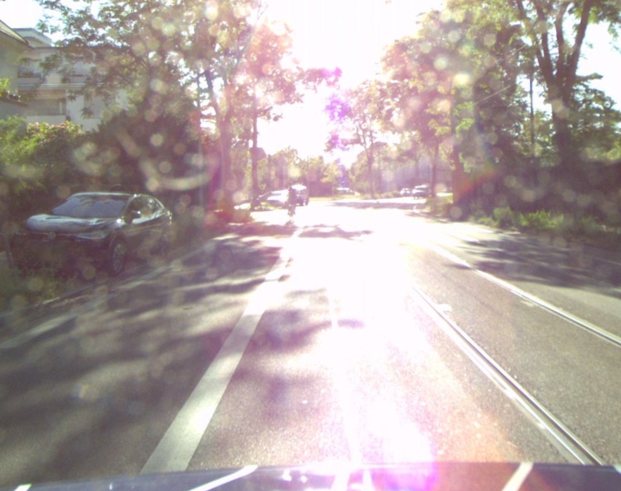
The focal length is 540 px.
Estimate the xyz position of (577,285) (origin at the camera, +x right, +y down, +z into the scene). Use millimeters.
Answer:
(4558, 670, 8924)

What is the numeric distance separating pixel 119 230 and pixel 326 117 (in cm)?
6370

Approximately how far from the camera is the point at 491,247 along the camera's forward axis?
47.5ft

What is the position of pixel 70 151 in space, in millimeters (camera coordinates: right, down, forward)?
(-9773, -3935, 22386)

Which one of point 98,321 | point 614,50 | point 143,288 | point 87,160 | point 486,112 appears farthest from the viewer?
point 486,112

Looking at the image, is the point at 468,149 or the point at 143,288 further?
the point at 468,149

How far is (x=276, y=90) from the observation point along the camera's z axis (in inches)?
1505

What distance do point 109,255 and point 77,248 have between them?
613 mm

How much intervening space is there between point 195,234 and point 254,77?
24.5 m

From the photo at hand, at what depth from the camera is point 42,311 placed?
8160 millimetres

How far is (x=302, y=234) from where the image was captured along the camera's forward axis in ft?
64.1

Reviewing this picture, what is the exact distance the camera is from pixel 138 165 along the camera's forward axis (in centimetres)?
2975

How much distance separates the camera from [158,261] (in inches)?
524

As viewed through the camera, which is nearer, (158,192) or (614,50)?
(614,50)

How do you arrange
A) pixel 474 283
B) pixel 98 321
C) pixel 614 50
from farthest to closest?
pixel 614 50 > pixel 474 283 > pixel 98 321

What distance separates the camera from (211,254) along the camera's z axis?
49.5ft

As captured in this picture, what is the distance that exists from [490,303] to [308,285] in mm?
3168

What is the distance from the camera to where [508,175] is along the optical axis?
28968 mm

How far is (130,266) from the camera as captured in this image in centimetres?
1276

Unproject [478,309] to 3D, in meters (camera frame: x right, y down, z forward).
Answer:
(2.31, 0.86, 7.30)

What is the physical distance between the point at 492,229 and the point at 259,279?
12.9 metres

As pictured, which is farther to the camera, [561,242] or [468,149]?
[468,149]

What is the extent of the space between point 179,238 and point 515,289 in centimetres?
1033
